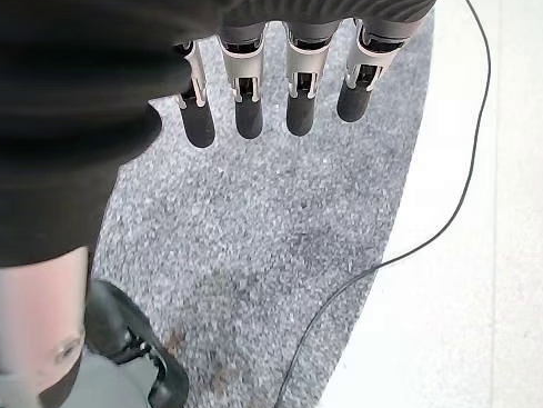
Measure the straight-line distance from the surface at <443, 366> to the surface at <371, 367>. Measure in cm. 11.8 cm.
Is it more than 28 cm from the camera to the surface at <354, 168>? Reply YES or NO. YES.
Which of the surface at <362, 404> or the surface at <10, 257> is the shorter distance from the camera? The surface at <10, 257>.
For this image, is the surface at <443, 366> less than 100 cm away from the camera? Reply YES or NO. YES.
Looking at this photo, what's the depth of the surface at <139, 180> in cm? 51.8 cm.
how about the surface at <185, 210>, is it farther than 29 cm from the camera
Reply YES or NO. YES.
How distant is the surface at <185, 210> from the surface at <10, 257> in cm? 48.0 cm.
